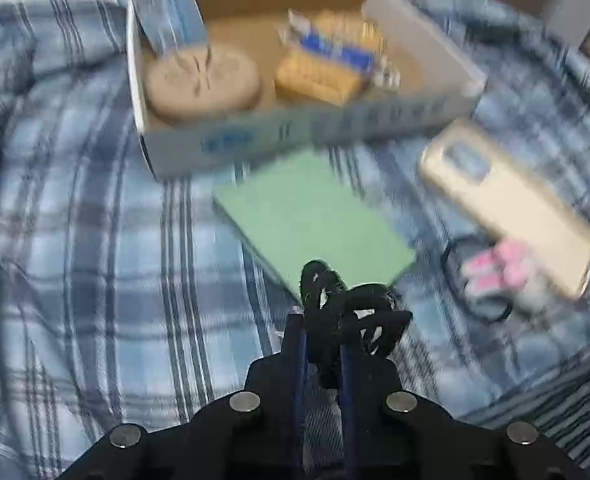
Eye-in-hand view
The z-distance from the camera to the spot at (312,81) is 0.246 metres.
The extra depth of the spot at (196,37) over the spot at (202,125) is 0.072 metres.
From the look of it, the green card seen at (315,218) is 0.210 metres from the camera.
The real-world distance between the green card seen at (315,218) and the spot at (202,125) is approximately 0.078 metres.
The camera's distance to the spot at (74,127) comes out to 0.232 metres.
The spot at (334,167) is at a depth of 0.236 metres.
